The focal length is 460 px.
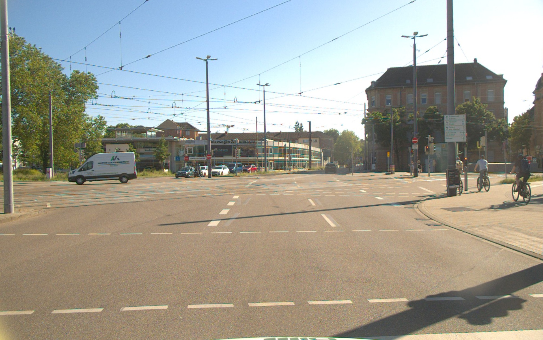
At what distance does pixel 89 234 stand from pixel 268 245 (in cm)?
432

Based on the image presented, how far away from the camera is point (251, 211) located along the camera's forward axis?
15.7 m

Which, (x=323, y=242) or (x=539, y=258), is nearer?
(x=539, y=258)

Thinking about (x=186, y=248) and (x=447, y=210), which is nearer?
(x=186, y=248)

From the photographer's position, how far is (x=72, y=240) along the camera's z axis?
9.65 meters

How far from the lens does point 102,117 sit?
79412mm

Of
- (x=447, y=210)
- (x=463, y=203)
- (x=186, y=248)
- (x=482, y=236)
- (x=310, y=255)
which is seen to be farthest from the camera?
(x=463, y=203)

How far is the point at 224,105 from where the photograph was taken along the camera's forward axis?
1317 inches

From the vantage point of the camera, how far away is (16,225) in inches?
472

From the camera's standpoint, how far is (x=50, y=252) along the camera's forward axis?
8151 mm

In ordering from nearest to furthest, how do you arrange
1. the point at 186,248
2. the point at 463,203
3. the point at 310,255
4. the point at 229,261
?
the point at 229,261, the point at 310,255, the point at 186,248, the point at 463,203

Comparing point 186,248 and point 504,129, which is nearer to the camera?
point 186,248

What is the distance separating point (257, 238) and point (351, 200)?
10963 millimetres

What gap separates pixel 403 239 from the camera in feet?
32.5

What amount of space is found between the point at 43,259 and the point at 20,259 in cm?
38

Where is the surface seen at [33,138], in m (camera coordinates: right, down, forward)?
(-34.68, -3.90, 65.34)

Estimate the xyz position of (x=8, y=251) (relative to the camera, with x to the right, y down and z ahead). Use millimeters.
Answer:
(-4901, 1469, 8363)

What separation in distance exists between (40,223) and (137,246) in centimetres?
505

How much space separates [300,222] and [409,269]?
6.00 metres

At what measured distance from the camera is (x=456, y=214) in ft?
48.0

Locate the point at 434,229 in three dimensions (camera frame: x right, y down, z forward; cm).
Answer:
(397, 149, 1143)

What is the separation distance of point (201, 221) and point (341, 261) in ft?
20.6

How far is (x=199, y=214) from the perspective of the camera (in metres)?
14.9
